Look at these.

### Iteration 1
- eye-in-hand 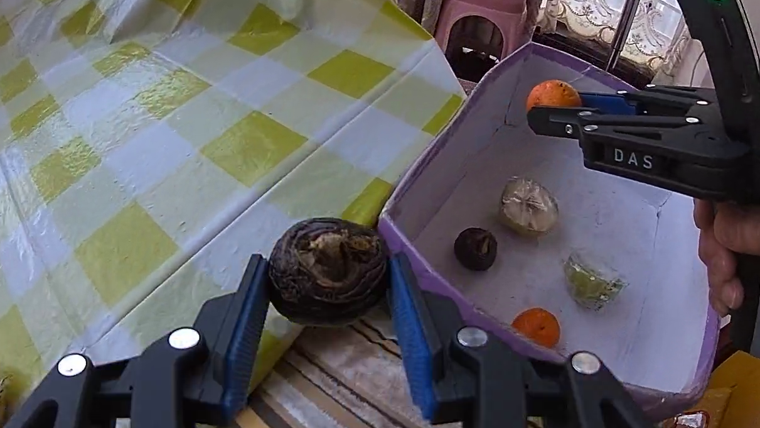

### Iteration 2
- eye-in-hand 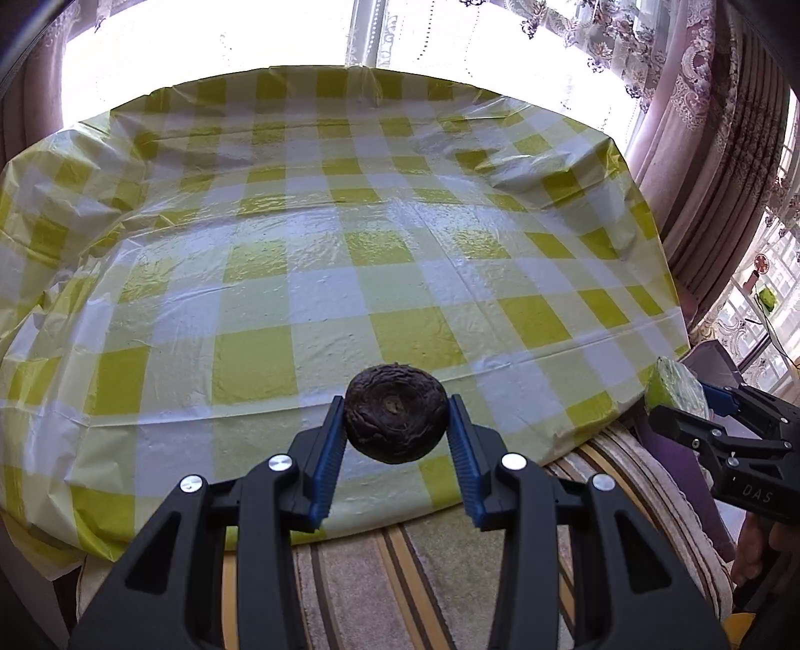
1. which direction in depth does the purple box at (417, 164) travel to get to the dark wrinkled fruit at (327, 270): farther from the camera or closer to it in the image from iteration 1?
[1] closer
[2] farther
1
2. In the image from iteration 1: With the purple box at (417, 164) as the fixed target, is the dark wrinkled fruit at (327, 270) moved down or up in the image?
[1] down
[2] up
2
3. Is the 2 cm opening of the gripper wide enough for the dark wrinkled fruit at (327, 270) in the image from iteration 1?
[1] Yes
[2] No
2
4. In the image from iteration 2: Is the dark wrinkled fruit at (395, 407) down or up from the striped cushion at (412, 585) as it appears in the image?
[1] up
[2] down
1
